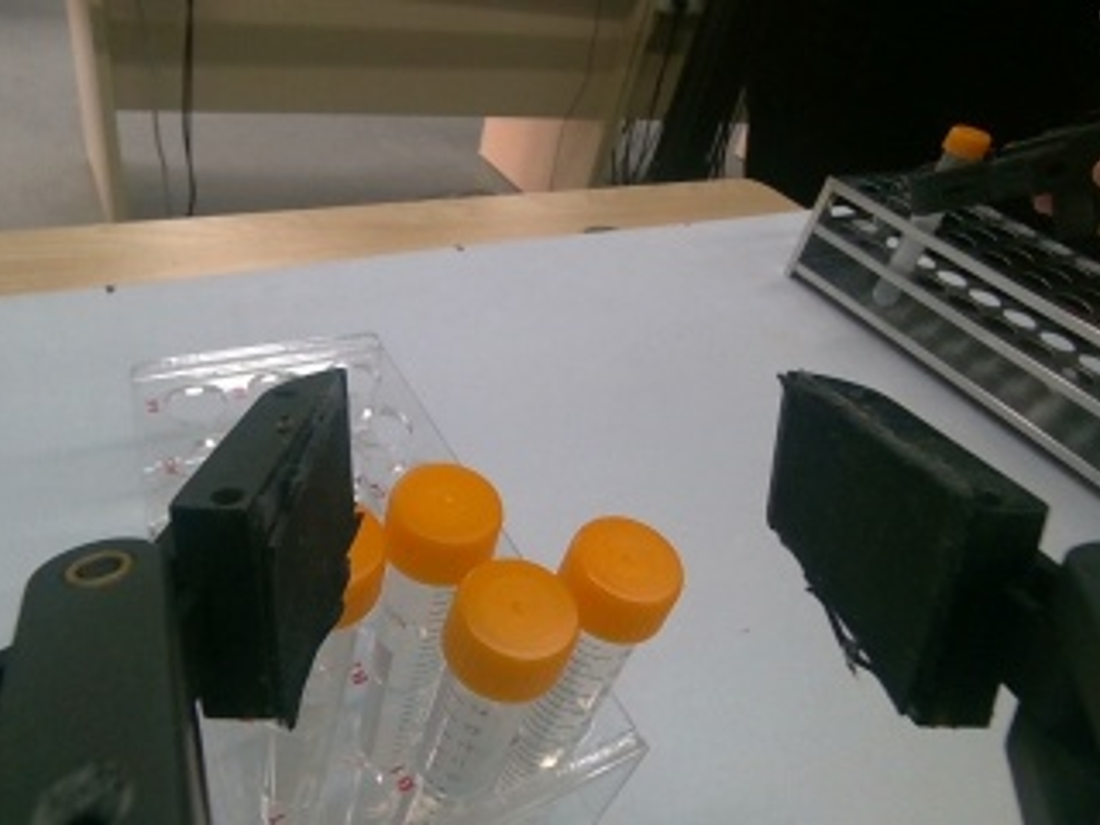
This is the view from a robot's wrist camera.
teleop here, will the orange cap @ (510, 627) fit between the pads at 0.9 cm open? no
